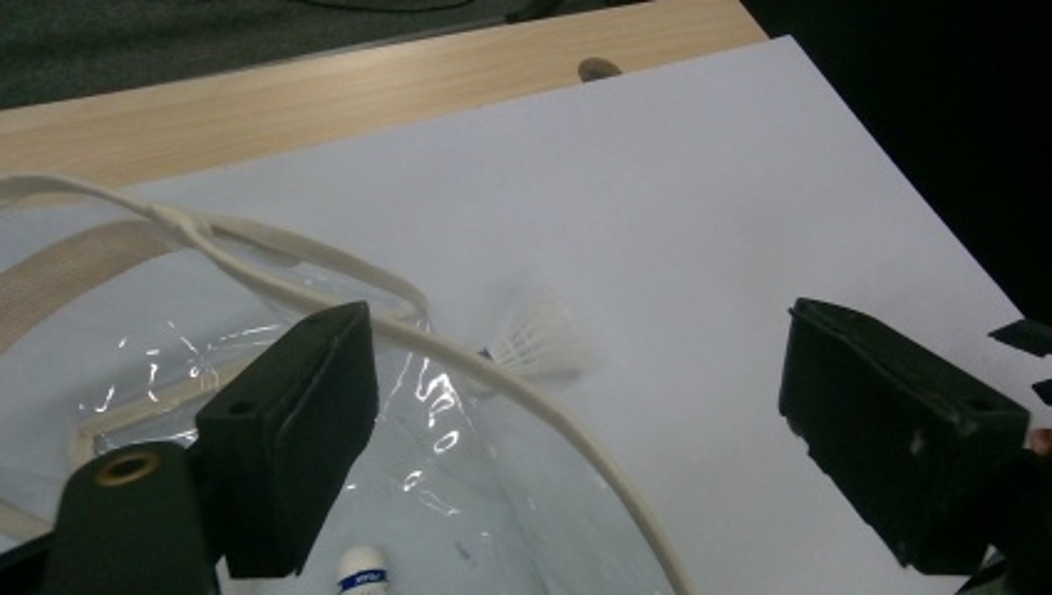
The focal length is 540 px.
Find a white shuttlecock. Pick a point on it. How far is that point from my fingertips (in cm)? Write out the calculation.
Where the fingertips would meet: at (572, 333), depth ≈ 11.4 cm
White shuttlecock: at (542, 348), depth ≈ 38.4 cm
Ahead = object depth - fingertip depth = 38.4 - 11.4 = 27.0 cm
Right of the fingertips ≈ 0.1 cm
Down from the fingertips ≈ 2.8 cm
Straight-line distance = √(ahead² + right² + down²) = √(27.0² + 0.1² + 2.8²) = 27.1 cm
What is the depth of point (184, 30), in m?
1.18
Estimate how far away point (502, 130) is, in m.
0.45
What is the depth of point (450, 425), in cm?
34.5
